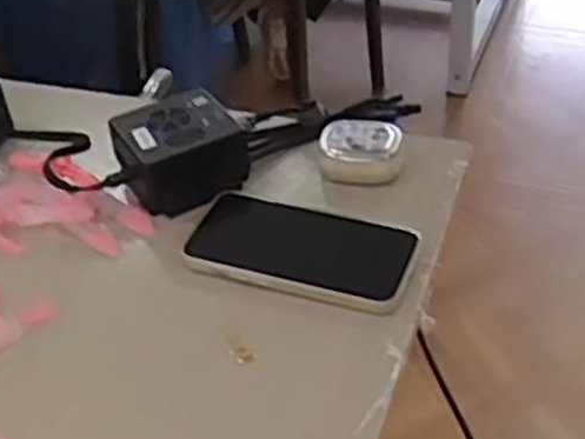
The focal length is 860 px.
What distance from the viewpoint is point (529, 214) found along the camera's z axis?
1776 millimetres

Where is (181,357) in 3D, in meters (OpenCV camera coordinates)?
(-0.063, 0.079, 0.495)

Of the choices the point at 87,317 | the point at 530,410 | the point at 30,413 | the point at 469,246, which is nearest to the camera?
the point at 30,413

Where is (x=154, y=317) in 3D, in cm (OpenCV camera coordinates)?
(-8.2, 5.8, 51.7)

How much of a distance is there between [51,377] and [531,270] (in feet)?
4.237

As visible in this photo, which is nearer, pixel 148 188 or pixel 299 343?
pixel 299 343

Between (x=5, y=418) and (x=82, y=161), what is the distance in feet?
0.776

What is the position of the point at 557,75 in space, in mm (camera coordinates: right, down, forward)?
(719, -390, 2309)

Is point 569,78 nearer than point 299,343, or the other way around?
point 299,343

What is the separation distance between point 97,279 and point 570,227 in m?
1.378

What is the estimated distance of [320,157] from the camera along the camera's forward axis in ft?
2.035

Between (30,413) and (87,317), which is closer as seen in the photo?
(30,413)

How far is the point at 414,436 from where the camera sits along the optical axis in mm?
1284

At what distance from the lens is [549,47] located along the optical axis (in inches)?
97.50

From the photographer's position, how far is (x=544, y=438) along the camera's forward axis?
132.6cm

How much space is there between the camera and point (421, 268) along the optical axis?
1.779 ft

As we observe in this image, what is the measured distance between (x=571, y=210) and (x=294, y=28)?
690 millimetres

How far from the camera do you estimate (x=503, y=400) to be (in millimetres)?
1361

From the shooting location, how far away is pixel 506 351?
1440mm

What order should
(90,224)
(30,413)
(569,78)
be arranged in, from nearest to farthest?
(30,413) → (90,224) → (569,78)

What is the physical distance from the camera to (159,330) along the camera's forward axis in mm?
509

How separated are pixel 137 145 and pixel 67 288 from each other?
4.26 inches

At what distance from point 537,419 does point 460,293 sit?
27.7 cm
